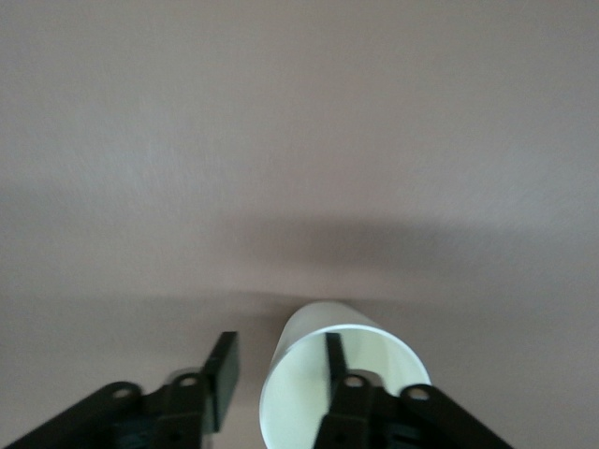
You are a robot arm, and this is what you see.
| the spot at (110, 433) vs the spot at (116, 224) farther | the spot at (116, 224) |
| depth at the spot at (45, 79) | 8.3 inches |
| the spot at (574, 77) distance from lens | 9.4 inches |
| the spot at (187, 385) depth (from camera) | 4.5 inches |
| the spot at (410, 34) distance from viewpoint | 8.9 inches |
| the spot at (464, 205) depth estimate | 9.4 inches |
